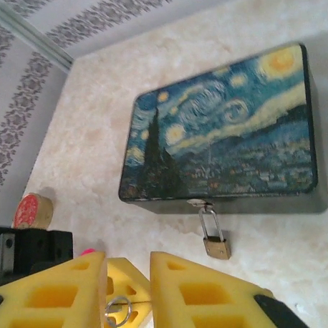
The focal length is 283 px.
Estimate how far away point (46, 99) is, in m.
0.880
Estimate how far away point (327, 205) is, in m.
0.304
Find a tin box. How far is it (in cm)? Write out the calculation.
Location: (227, 126)
Edge pixels: (125, 147), (318, 126)
Size in the image = sqrt((318 - 125)^2 + (147 - 126)^2) = 194 px
True size: about 24.6 cm
Distance = focal length * true size / size in the image = 283 * 24.6 / 194 = 35.9 cm
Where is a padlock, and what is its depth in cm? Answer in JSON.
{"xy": [215, 241], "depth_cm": 35.0}
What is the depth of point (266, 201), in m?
0.286
